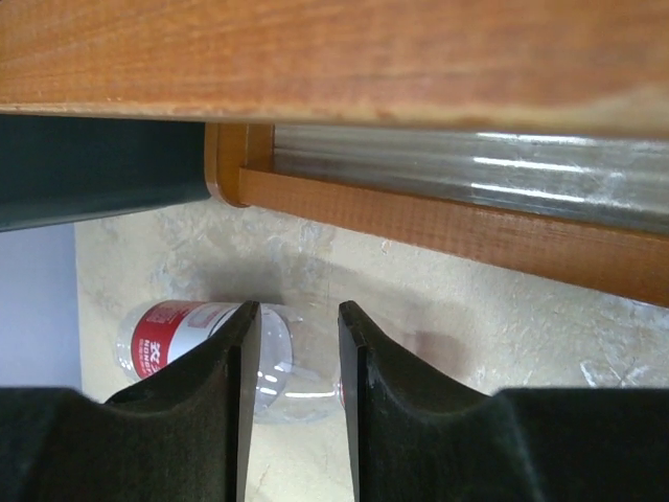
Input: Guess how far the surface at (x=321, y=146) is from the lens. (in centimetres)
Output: 23.4 centimetres
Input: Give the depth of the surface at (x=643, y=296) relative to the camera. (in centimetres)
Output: 13.6 centimetres
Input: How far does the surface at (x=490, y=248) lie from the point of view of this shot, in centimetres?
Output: 16.4 centimetres
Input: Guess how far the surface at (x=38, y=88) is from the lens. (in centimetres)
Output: 7.0 centimetres
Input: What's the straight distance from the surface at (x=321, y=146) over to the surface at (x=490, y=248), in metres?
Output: 0.107 metres
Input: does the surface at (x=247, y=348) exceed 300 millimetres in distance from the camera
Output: no
